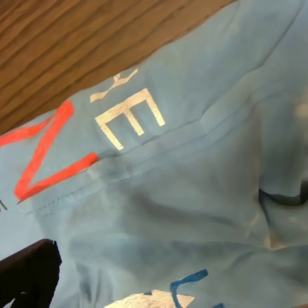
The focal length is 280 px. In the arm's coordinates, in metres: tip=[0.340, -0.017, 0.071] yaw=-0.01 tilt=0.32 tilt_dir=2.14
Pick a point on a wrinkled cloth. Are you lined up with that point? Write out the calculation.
Wrinkled cloth: pixel (259, 171)
Spot straight below the gripper: (207, 200)
Error right in the image: about 0.027 m
Error up in the image: about 0.016 m
Image right, in the arm's axes = (cos(yaw), sin(yaw)) = (cos(-0.01), sin(-0.01)) = (1.000, -0.010)
Image up, in the arm's axes = (-sin(yaw), cos(yaw)) = (0.010, 1.000)
Move = error right * image right + error up * image up = 0.027 * (1.000, -0.010) + 0.016 * (0.010, 1.000) = (0.027, 0.016) m
New position = tip + move = (0.340, -0.017) + (0.027, 0.016) = (0.367, -0.001) m
Length of the move = sqrt(0.027^2 + 0.016^2) = 0.031 m
Lined up (within 0.02 m)? 0.031 >= 0.02, so no
